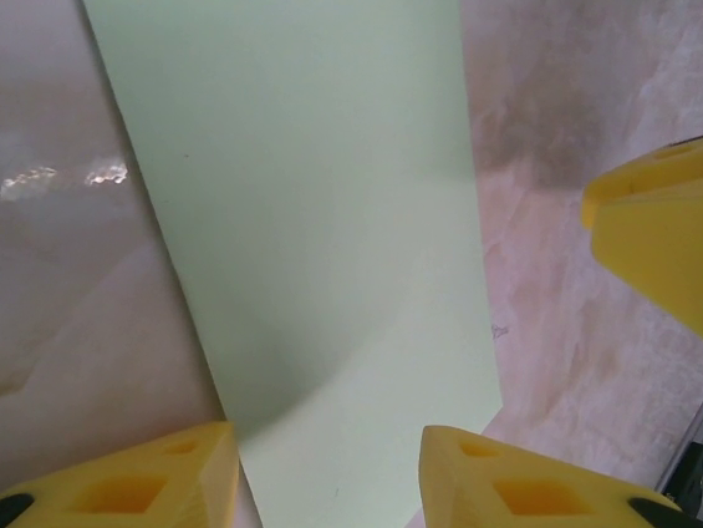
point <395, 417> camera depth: 13.5 cm
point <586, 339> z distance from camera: 22.6 cm
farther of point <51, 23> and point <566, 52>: Point <566, 52>
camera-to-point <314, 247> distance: 10.6 cm
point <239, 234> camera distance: 9.3 cm
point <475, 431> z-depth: 16.7 cm
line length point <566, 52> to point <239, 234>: 14.5 cm
